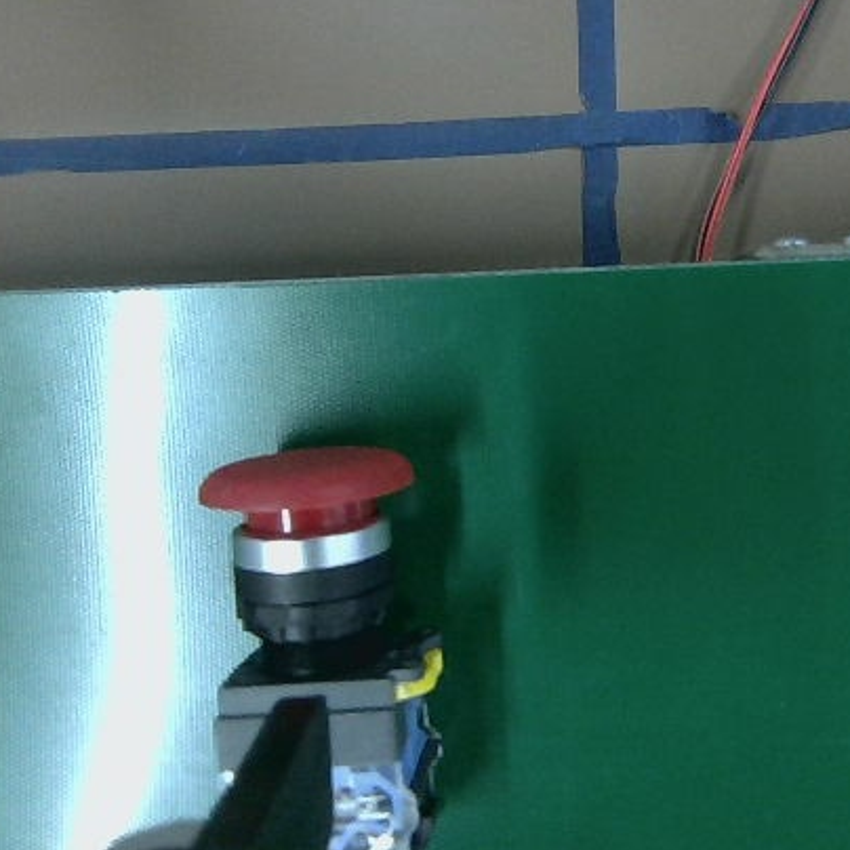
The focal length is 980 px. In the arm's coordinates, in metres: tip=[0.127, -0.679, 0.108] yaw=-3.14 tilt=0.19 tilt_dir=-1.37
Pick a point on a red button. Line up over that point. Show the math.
Red button: at (306, 581)
Spot straight below the gripper: (616, 659)
Gap right in the picture ≈ -0.058 m
Gap up in the picture ≈ 0.019 m
Picture right, in the arm's axes = (cos(yaw), sin(yaw)) = (cos(-3.14), sin(-3.14)) = (-1.000, -0.002)
Picture up, in the arm's axes = (-sin(yaw), cos(yaw)) = (0.002, -1.000)
Move = gap right × picture right + gap up × picture up = -0.058 × (-1.000, -0.002) + 0.019 × (0.002, -1.000) = (0.058, -0.019) m
New position = tip + move = (0.127, -0.679) + (0.058, -0.019) = (0.185, -0.698) m
Length of the move = √(0.058² + (-0.019)²) = 0.061 m
Lined up before the move (within 0.02 m)? 0.061 ≥ 0.02, so no
